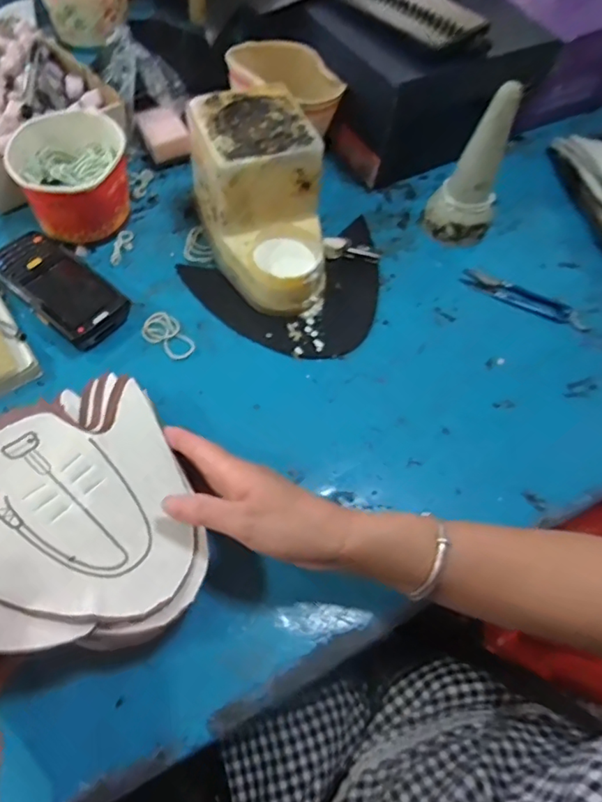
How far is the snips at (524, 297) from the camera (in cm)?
53.2
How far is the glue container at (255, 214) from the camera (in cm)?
51.9
